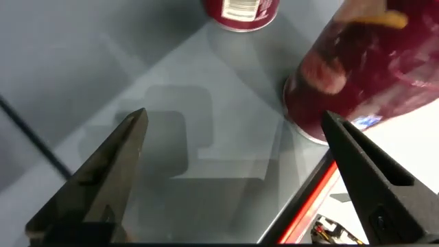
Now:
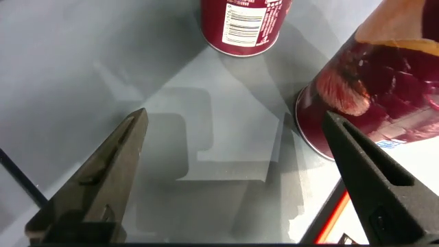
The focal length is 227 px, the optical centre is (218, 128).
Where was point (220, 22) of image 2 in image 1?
out of view
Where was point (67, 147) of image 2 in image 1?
[73, 109]
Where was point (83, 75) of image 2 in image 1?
[89, 44]
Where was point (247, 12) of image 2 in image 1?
out of view
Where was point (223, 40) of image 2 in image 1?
[223, 14]
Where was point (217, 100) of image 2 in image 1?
[216, 71]
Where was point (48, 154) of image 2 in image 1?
[55, 115]
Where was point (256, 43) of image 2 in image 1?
[256, 17]
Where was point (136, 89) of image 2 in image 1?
[139, 59]
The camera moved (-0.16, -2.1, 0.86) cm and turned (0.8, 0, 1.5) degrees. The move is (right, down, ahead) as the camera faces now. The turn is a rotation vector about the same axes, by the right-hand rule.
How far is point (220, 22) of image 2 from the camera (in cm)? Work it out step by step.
Same point in image 1: out of view, so can't triangulate
Depth by eye ≈ 15.2 cm
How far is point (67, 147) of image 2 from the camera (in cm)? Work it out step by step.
Same point in image 1: (73, 109)
Lens distortion: small
Without the rotation = (73, 109) rotated by (-0.8, 0, -1.5) degrees = (73, 116)
Parallax in y = 116 − 147 = -31 px
Pixels from centre = 116 − 128 = -12 px
Depth = (focal length × move down − pixels from centre × move ahead) / parallax = (227 × (-2.1) − (-12) × 0.86) / (-31) = (-476.7 − (-10.32)) / (-31) = -466.38 / (-31) = 15.0 cm
